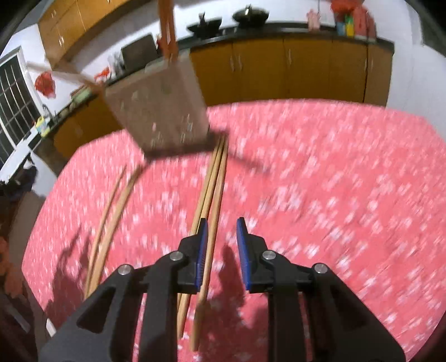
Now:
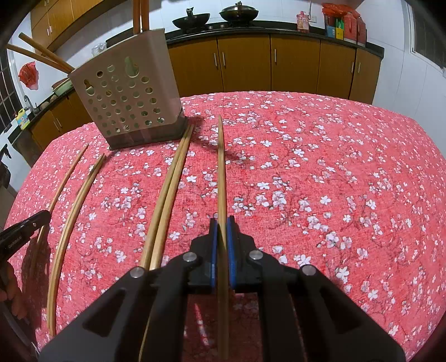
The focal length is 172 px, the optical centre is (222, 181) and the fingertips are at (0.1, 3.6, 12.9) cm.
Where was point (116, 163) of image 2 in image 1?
[153, 171]
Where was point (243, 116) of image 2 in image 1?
[264, 126]
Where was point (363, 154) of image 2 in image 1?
[370, 158]
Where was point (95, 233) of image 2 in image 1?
[140, 232]
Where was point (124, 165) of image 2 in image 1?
[161, 173]
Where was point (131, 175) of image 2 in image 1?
[169, 182]
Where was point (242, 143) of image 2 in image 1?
[264, 152]
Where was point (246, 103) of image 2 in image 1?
[267, 113]
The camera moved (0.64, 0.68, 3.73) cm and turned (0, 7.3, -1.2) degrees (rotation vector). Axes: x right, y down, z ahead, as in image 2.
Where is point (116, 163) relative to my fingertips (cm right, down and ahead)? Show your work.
In image 1: (153, 171)
Lens distortion: too large to triangulate
Estimated depth ≈ 20.6 cm
Right of the camera ≈ -14.8 cm
Down from the camera ≈ -2.6 cm
Offset = (right, down, depth) − fingertips = (-14.8, -2.6, 20.6) − (0.1, 3.6, 12.9) = (-14.9, -6.2, 7.7) cm
Between the fingers? no
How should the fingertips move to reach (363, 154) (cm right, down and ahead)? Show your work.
In image 1: (370, 158)
Lens distortion: too large to triangulate
Estimated depth ≈ 16.5 cm
Right of the camera ≈ 18.4 cm
Down from the camera ≈ -3.6 cm
Offset = (right, down, depth) − fingertips = (18.4, -3.6, 16.5) − (0.1, 3.6, 12.9) = (18.3, -7.2, 3.6) cm
Between the fingers? no
